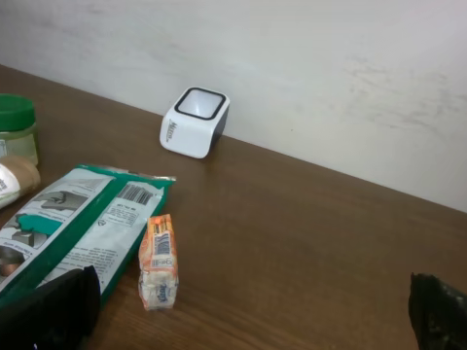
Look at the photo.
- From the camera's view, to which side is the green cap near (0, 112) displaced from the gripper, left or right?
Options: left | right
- left
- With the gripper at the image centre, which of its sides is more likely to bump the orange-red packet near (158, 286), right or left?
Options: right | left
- left
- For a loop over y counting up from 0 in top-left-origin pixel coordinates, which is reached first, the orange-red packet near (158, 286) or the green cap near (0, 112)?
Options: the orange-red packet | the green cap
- the green cap
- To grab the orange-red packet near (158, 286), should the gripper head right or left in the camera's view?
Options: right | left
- left
